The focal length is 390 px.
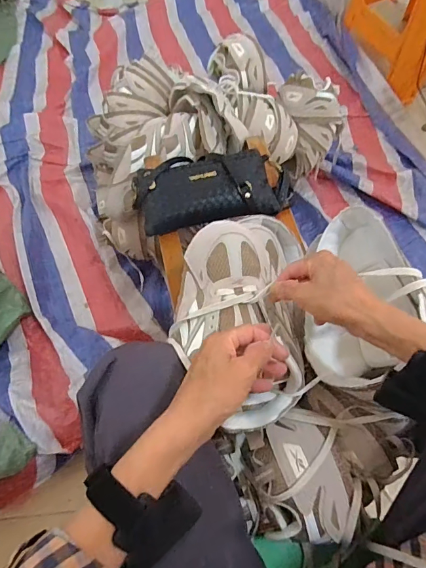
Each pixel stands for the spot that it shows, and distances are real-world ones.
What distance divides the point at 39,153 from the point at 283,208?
2.656 ft

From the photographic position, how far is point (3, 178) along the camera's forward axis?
105.8 centimetres

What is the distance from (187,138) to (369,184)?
0.542 meters

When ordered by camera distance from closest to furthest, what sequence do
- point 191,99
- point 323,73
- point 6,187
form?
point 191,99 → point 6,187 → point 323,73

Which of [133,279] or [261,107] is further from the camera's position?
[133,279]

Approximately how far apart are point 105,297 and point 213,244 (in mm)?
524

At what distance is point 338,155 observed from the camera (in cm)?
105.4

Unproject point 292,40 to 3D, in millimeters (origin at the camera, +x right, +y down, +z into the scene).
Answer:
(273, -831, 1335)

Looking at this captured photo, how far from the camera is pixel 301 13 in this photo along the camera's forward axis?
54.45 inches

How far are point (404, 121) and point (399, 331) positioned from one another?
1.035 m

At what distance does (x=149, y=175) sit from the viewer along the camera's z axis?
0.621 metres

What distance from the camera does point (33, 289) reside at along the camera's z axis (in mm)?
902

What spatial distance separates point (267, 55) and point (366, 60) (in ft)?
1.071

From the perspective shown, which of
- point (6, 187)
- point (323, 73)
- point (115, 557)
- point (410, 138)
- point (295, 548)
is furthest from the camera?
point (323, 73)

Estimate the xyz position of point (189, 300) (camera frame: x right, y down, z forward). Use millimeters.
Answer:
(-29, 19, 465)

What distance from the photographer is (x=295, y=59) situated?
128.6 cm

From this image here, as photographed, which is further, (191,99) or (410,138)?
(410,138)

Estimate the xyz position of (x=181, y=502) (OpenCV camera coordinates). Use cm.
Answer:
(-2.6, 18.0, 32.1)

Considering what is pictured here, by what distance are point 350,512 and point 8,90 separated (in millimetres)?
1431

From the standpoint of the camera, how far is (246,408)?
0.437 metres

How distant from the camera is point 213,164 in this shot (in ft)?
2.010

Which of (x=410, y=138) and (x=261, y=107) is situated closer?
(x=261, y=107)

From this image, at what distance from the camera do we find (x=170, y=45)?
1348 millimetres
